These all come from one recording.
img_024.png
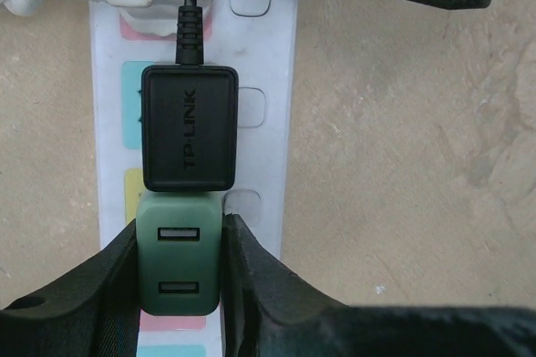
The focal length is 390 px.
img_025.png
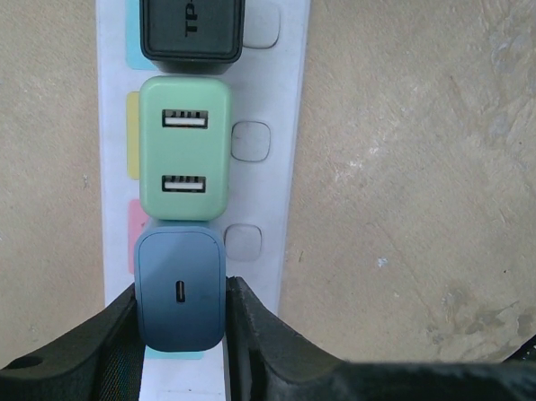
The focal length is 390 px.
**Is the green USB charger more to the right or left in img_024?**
left

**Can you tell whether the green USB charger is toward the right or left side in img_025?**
left

